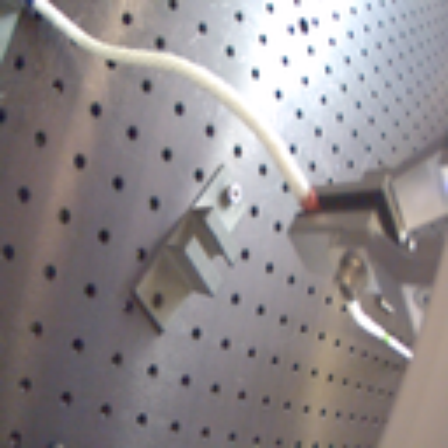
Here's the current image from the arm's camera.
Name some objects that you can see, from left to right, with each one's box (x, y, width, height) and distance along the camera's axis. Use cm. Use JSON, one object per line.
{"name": "metal bracket", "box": [136, 164, 109, 165], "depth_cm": 21.6}
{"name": "metal screw", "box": [224, 182, 18, 24], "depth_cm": 24.5}

